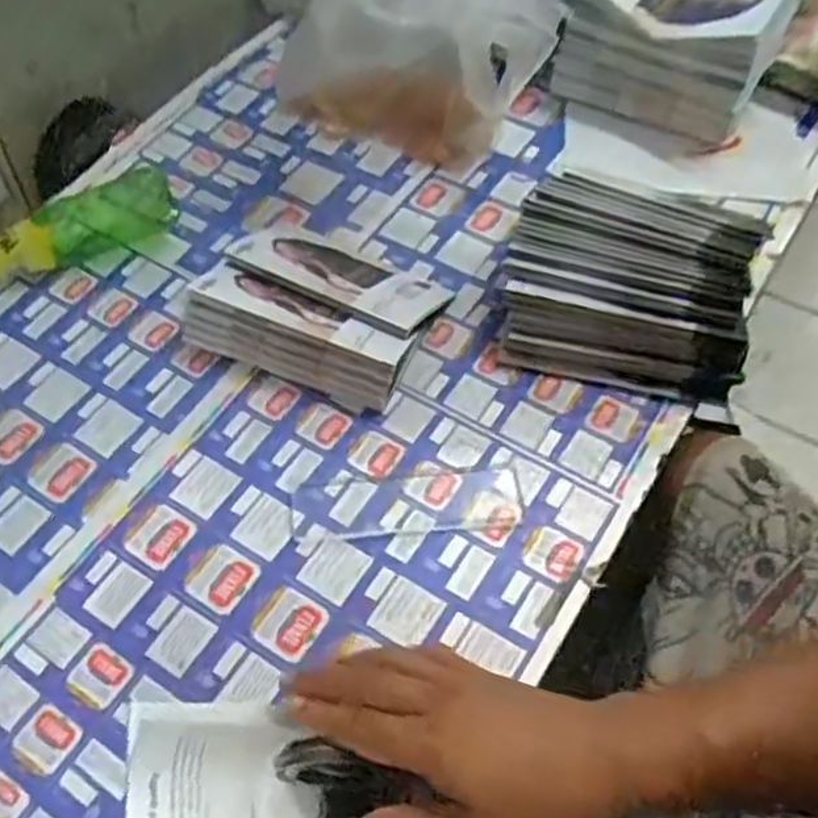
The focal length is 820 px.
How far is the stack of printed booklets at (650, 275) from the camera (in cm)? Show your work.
Edge pixels: (503, 263), (747, 316)
Actual span: about 20.3 cm
Span in the image = sqrt((747 - 503)^2 + (316 - 263)^2) = 250 px
Depth = focal length * actual span / span in the image = 820 * 20.3 / 250 = 66.6 cm
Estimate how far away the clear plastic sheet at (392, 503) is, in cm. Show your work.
Edge pixels: (289, 506), (522, 498)
Actual span: about 16.9 cm
Span in the image = sqrt((522 - 289)^2 + (506 - 498)^2) = 233 px
Depth = focal length * actual span / span in the image = 820 * 16.9 / 233 = 59.5 cm
